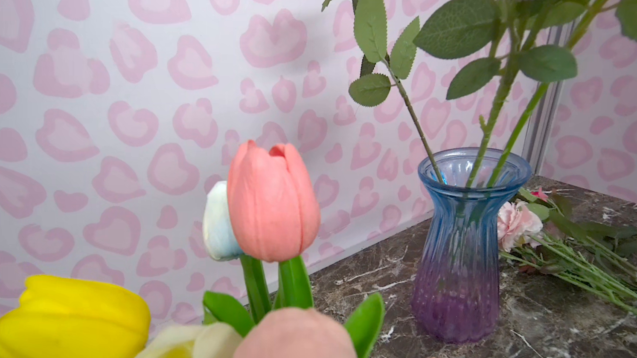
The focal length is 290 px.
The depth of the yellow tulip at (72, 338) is 89mm.
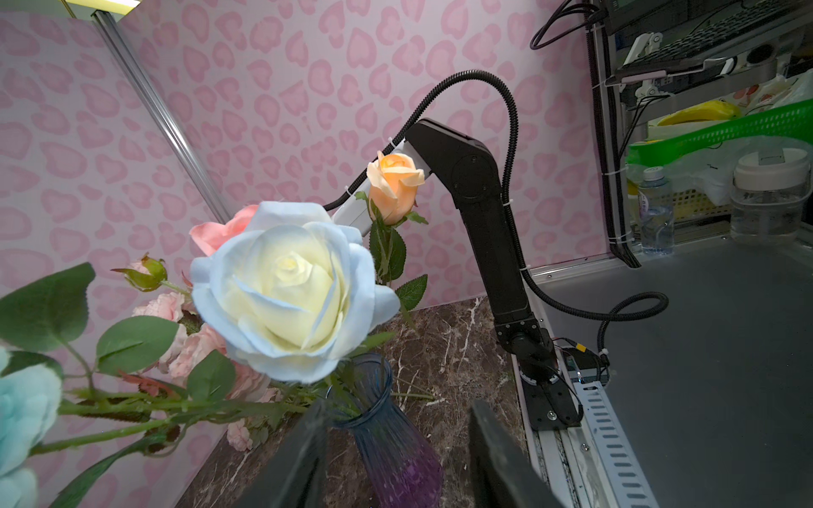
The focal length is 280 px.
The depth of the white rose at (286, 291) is 115mm.
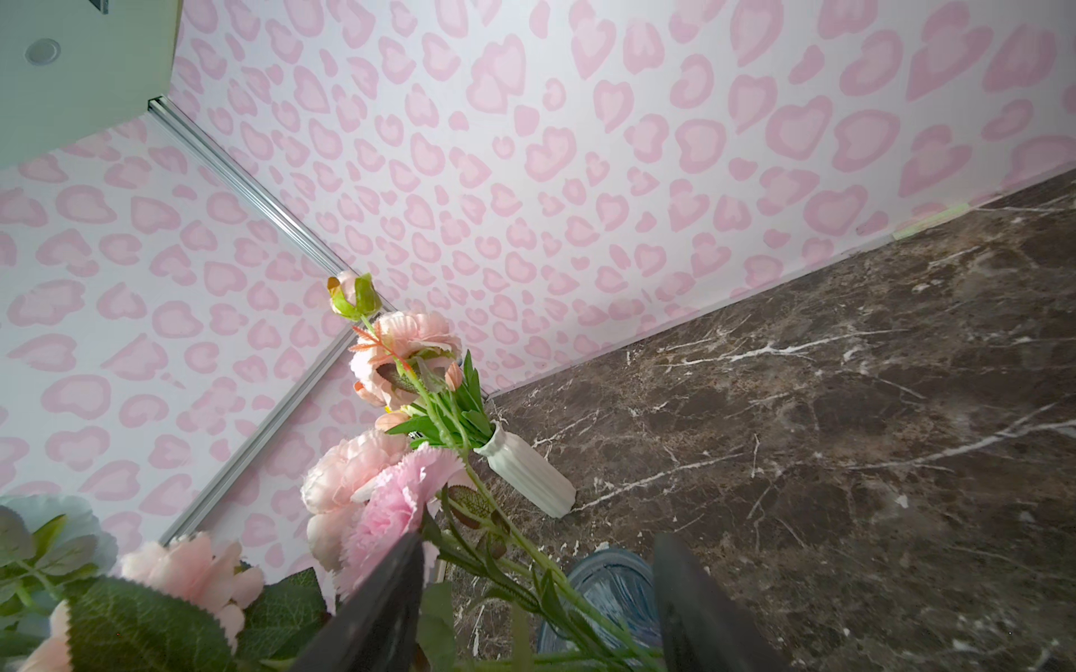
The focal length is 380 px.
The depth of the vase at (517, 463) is 551mm.
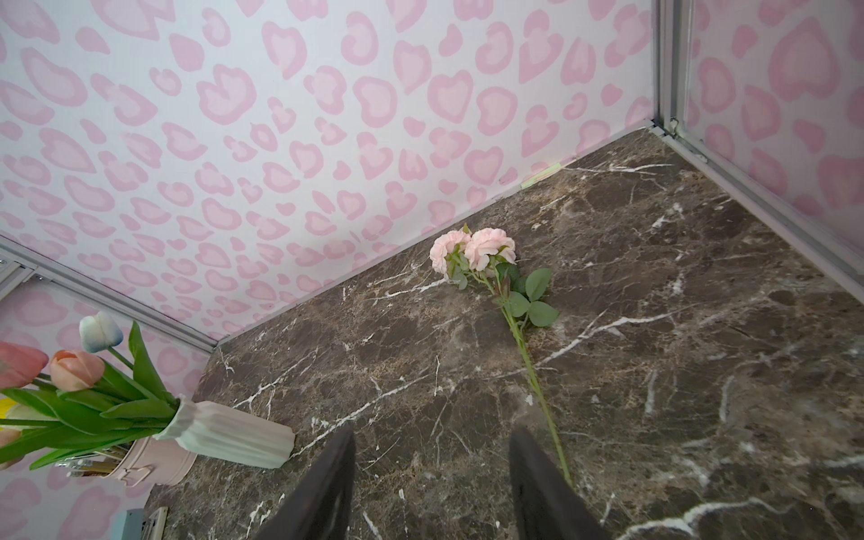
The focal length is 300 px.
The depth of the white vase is 408mm.
